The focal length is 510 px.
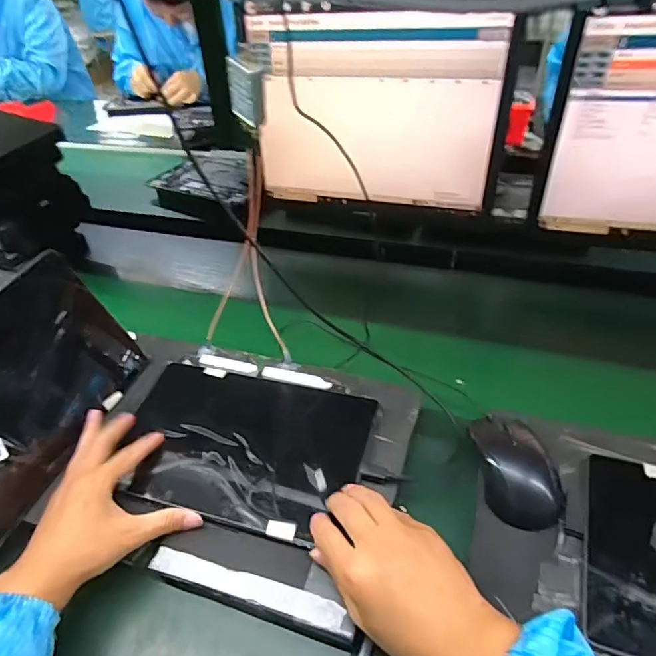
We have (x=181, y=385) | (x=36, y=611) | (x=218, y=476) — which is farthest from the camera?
(x=181, y=385)

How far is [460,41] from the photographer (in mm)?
624

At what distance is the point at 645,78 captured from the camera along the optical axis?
1.885ft

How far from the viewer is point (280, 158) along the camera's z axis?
79.3 cm

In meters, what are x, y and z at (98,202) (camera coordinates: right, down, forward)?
(-0.408, -0.221, 0.890)

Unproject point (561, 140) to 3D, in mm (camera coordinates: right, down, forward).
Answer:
(281, -225, 641)

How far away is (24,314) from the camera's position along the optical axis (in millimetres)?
496

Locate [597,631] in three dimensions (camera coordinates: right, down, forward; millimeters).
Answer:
(195, 220, 365)

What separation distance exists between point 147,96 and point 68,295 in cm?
110.8

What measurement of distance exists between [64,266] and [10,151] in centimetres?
32.8

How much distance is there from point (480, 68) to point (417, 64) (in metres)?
0.075

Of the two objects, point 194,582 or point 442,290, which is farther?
point 442,290

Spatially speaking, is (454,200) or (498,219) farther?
(498,219)

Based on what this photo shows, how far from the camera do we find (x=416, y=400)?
0.535 meters

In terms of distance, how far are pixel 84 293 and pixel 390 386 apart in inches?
13.89

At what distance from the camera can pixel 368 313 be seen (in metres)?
0.941

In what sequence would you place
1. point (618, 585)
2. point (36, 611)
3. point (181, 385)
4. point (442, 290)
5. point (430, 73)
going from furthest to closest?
1. point (442, 290)
2. point (430, 73)
3. point (181, 385)
4. point (618, 585)
5. point (36, 611)

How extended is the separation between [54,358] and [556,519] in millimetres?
509

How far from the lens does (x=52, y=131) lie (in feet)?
2.523

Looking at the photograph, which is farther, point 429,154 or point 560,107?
point 429,154

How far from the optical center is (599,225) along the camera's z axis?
0.699m

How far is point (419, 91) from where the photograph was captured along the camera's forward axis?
0.678 meters

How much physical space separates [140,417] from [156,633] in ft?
0.707
